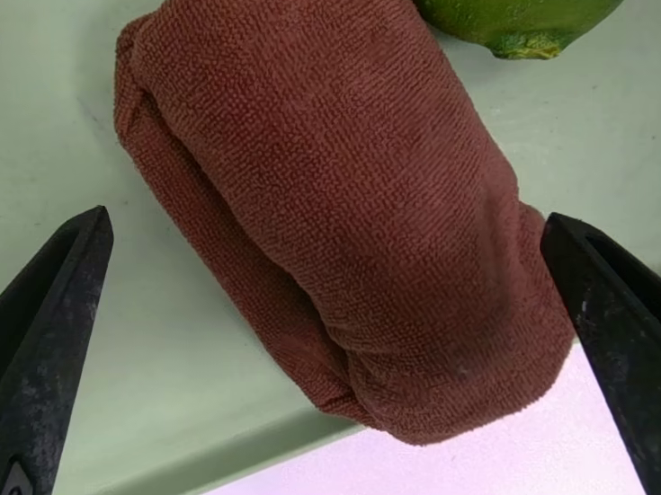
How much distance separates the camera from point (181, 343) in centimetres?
19.0

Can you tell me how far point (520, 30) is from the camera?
0.139m

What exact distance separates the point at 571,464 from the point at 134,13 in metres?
0.214

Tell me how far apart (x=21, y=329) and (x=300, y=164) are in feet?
0.205

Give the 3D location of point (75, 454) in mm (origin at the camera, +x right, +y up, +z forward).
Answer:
(-89, -72, 193)

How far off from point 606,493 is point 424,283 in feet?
0.490

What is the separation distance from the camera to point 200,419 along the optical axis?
0.196 meters

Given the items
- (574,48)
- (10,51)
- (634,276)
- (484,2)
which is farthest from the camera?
(574,48)

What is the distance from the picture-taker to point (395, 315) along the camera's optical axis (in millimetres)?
131

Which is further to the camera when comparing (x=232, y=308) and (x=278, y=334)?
(x=232, y=308)

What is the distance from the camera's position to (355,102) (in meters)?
0.120

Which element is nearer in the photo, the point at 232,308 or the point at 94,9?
the point at 94,9

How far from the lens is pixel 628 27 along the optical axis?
0.186 meters

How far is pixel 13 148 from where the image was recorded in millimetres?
170

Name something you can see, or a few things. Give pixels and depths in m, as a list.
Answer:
- rolled brown terry towel (326, 224): 0.125 m

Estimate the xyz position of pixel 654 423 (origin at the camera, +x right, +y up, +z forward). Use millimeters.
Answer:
(48, -26, 90)

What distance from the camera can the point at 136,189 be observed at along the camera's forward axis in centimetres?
17.7

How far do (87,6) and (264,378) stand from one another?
129mm
